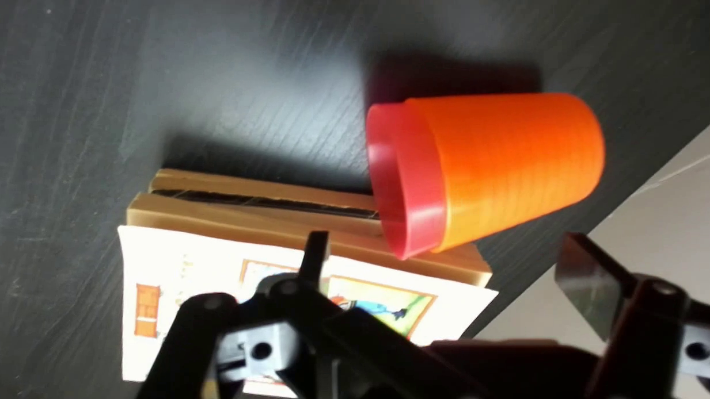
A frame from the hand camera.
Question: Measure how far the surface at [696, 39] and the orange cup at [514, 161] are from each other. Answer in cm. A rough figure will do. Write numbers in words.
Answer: Fourteen centimetres.

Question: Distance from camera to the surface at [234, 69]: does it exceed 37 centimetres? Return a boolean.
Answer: False

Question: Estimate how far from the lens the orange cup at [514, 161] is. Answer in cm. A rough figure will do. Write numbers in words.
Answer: Nineteen centimetres.

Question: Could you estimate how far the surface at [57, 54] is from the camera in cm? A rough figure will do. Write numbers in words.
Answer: Twenty-one centimetres.

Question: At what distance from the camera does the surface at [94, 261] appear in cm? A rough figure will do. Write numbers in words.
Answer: Twenty-seven centimetres.

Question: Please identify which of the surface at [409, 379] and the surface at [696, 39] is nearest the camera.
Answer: The surface at [409, 379].

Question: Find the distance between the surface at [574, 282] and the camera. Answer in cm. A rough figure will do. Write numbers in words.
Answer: Fourteen centimetres.

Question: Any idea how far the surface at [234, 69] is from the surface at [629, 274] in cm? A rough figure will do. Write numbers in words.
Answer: Nineteen centimetres.

